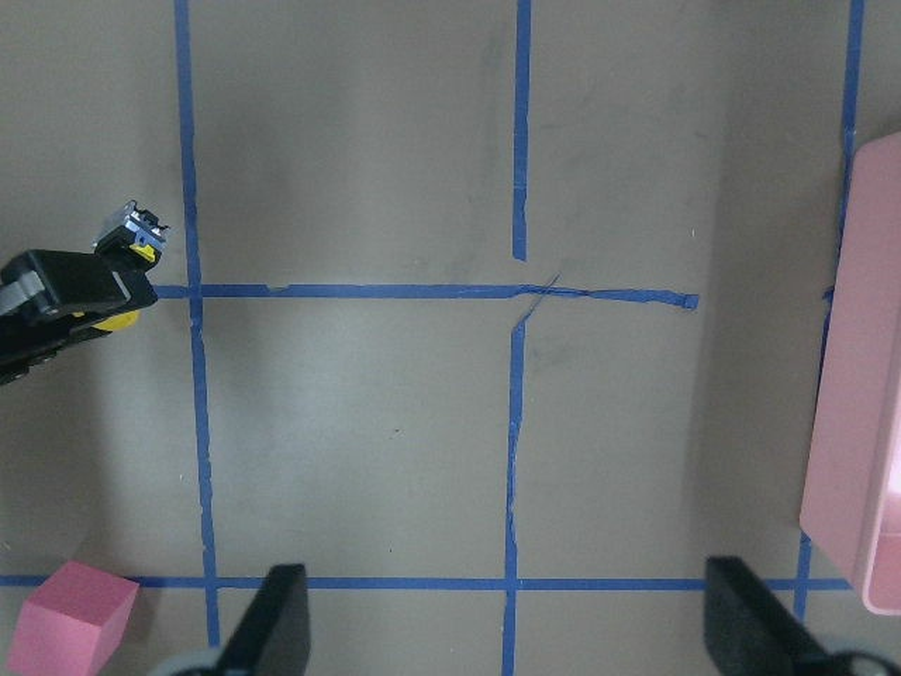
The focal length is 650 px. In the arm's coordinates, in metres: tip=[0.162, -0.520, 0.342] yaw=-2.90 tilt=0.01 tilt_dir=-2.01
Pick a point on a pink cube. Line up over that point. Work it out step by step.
Pink cube: pixel (71, 627)
Spot straight below the gripper: (471, 373)
Gap right in the picture ≈ -0.290 m
Gap up in the picture ≈ -0.170 m
Picture right, in the arm's axes = (cos(yaw), sin(yaw)) = (cos(-2.90), sin(-2.90)) = (-0.971, -0.239)
Picture up, in the arm's axes = (-sin(yaw), cos(yaw)) = (0.239, -0.971)
Move = gap right × picture right + gap up × picture up = -0.290 × (-0.971, -0.239) + (-0.170) × (0.239, -0.971) = (0.241, 0.234) m
Goal = tip + move = (0.162, -0.520) + (0.241, 0.234) = (0.403, -0.286) m
Distance to move = √(0.241² + 0.234²) = 0.336 m
Lined up before the move (within 0.02 m)? 0.336 ≥ 0.02, so no
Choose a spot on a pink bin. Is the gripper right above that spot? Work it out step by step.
Pink bin: pixel (852, 492)
Spot straight below the gripper: (471, 373)
Gap right in the picture ≈ 0.255 m
Gap up in the picture ≈ -0.077 m
Picture right, in the arm's axes = (cos(yaw), sin(yaw)) = (cos(-2.90), sin(-2.90)) = (-0.971, -0.239)
Picture up, in the arm's axes = (-sin(yaw), cos(yaw)) = (0.239, -0.971)
Move = gap right × picture right + gap up × picture up = 0.255 × (-0.971, -0.239) + (-0.077) × (0.239, -0.971) = (-0.266, 0.014) m
Goal = tip + move = (0.162, -0.520) + (-0.266, 0.014) = (-0.104, -0.506) m
Distance to move = √((-0.266)² + 0.014²) = 0.266 m
Lined up (within 0.02 m)? 0.266 ≥ 0.02, so no
